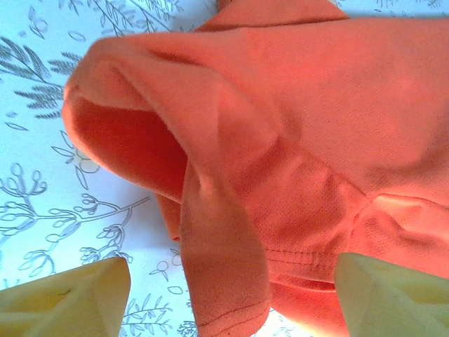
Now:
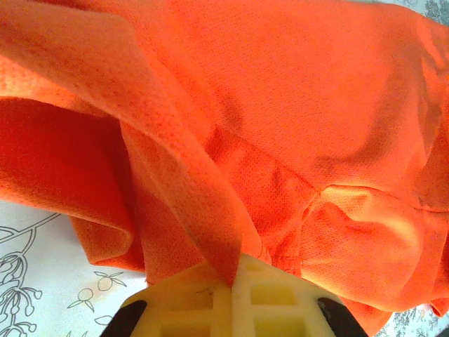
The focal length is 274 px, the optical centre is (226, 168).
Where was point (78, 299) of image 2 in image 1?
[157, 268]
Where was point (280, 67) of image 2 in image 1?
[338, 83]
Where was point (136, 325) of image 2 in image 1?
on the gripper
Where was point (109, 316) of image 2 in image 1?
[179, 287]
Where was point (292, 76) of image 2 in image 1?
[349, 92]
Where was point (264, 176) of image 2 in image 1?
[318, 180]
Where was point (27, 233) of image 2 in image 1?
[126, 211]
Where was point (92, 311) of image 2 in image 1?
[167, 280]
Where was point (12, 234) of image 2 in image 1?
[116, 210]
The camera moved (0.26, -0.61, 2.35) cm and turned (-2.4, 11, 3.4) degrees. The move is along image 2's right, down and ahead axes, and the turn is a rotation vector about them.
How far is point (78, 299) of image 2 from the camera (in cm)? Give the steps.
Same point in image 1: (157, 268)
Lens distortion: small
Corrected for the turn = (157, 268) rotated by (2.4, -11, -3.4) degrees = (105, 267)
Disparity in y = 267 - 299 = -32 px
Pixels from centre = 267 - 168 = 99 px
Depth = (focal length * move down - pixels from centre * move ahead) / disparity = (274 * (-0.61) - 99 * 2.35) / (-32) = (-167.14 - 232.65) / (-32) = -399.79 / (-32) = 12.5 cm
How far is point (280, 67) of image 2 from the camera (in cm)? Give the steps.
Same point in image 1: (338, 83)
Lens distortion: small
Corrected for the turn = (338, 83) rotated by (2.4, -11, -3.4) degrees = (276, 71)
Disparity in x = 276 - 280 = -4 px, too small to triangulate
Estimated depth ~ 15.3 cm
